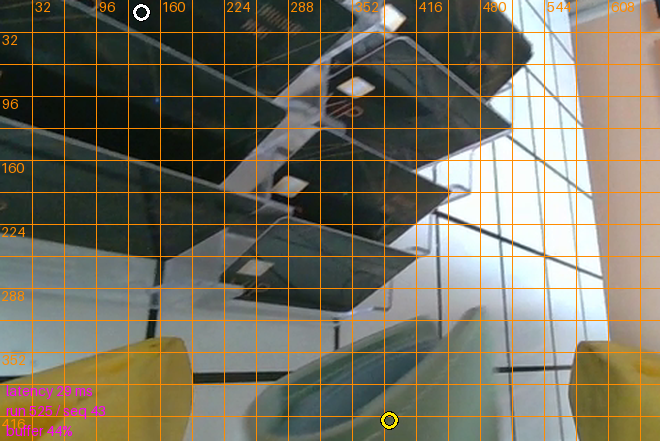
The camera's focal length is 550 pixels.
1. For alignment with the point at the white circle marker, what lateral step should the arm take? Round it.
Roughly 6 centimetres left.
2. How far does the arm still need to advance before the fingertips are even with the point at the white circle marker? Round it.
7 centimetres in the pointing direction.
